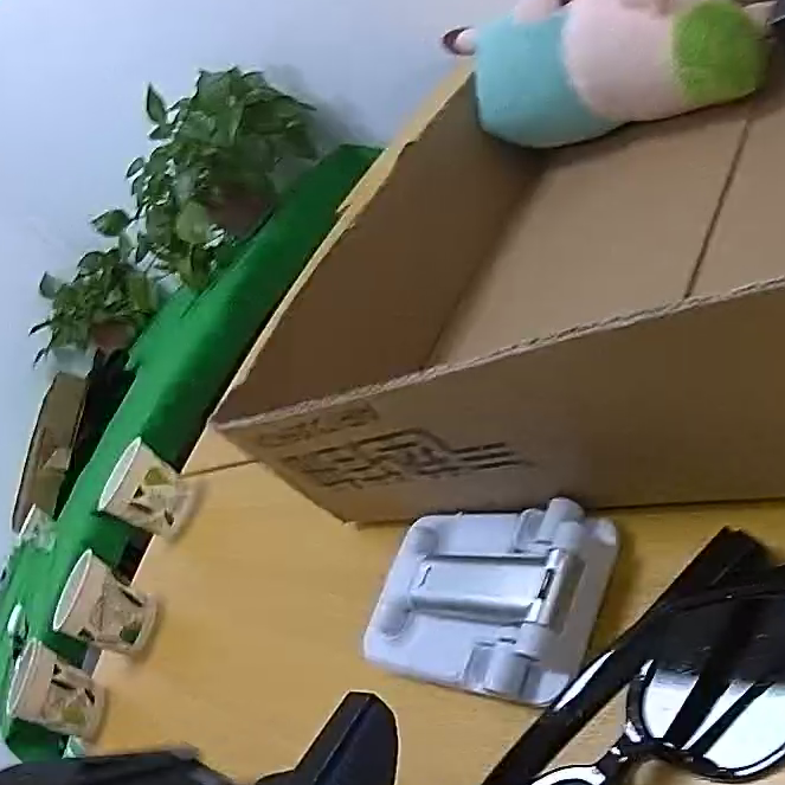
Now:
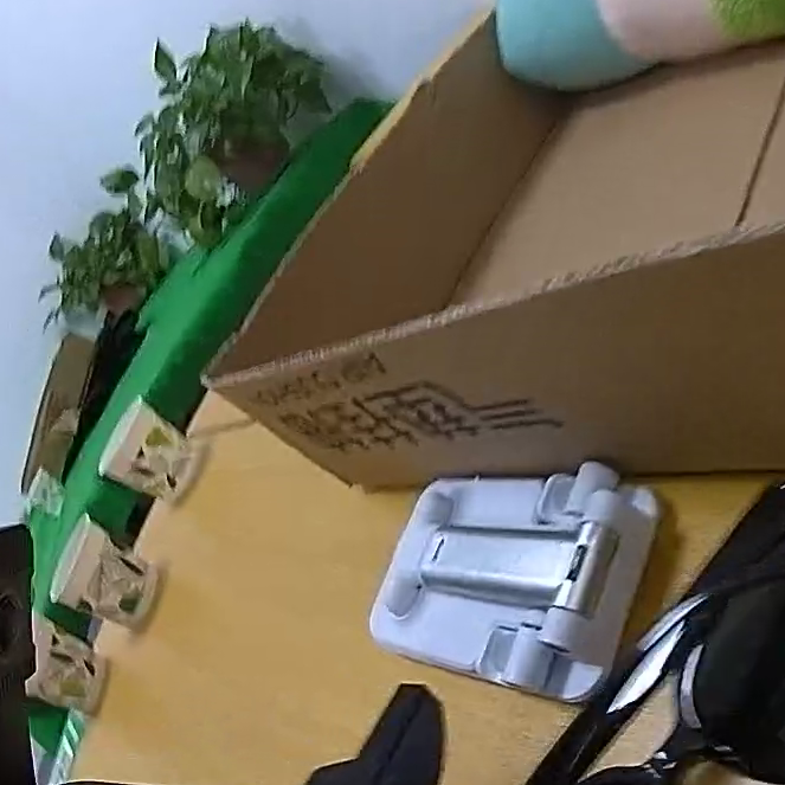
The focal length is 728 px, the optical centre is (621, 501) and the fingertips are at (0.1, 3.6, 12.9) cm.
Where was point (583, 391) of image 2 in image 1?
[551, 435]
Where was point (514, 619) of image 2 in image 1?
[492, 635]
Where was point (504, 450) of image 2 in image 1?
[483, 488]
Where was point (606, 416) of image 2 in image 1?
[573, 457]
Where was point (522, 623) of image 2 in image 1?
[500, 638]
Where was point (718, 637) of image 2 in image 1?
[669, 649]
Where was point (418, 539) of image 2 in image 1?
[407, 568]
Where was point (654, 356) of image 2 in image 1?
[605, 406]
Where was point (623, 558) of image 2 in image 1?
[587, 580]
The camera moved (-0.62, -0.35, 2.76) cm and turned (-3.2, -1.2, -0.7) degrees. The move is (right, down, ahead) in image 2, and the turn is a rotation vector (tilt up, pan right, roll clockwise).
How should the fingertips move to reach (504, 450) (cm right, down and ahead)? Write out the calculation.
Match in image 1: (483, 488)
Lens distortion: small
With the camera's turn undone = (483, 488) rotated by (3.2, 1.2, 0.7) degrees = (499, 446)
Parallax in x = 499 - 504 = -5 px, too small to triangulate
Depth ≈ 22.5 cm
Right of the camera = (x - centre x) · depth / focal length = (504 - 621) · 22.5 / 728 = -3.6 cm
Down from the camera = (y - centre y) · depth / focal length = (450 - 501) · 22.5 / 728 = -1.6 cm
Offset = (right, down, depth) - fingertips = (-3.6, -1.6, 22.5) - (0.1, 3.6, 12.9) = (-3.7, -5.2, 9.6) cm
Between the fingers? no
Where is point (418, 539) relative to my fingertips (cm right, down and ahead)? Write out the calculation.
Match in image 1: (407, 568)
Lens distortion: too large to triangulate
Depth ≈ 23.6 cm
Right of the camera ≈ -6.8 cm
Down from the camera ≈ 1.3 cm
Offset = (right, down, depth) - fingertips = (-6.8, 1.3, 23.6) - (0.1, 3.6, 12.9) = (-6.9, -2.3, 10.7) cm
Between the fingers? no
